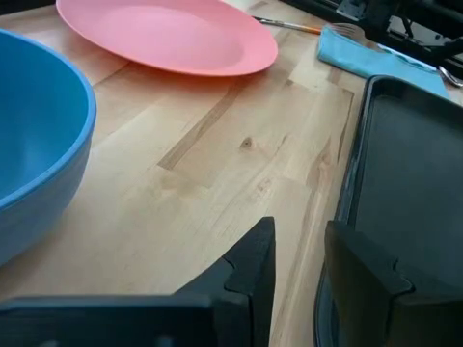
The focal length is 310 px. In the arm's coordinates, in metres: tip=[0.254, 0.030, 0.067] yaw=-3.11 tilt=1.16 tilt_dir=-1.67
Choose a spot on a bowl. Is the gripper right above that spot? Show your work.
Bowl: pixel (10, 145)
Where the gripper would land: (244, 324)
Gap right in the picture: about -0.155 m
Gap up in the picture: about 0.080 m
Picture right, in the arm's axes = (cos(yaw), sin(yaw)) = (cos(-3.11), sin(-3.11)) = (-1.000, -0.032)
Picture up, in the arm's axes = (-sin(yaw), cos(yaw)) = (0.032, -1.000)
Move = gap right * picture right + gap up * picture up = -0.155 * (-1.000, -0.032) + 0.080 * (0.032, -1.000) = (0.158, -0.075) m
New position = tip + move = (0.254, 0.030) + (0.158, -0.075) = (0.412, -0.045) m
Length of the move = sqrt(0.158^2 + (-0.075)^2) = 0.175 m
Lined up (within 0.02 m)? 0.175 >= 0.02, so no
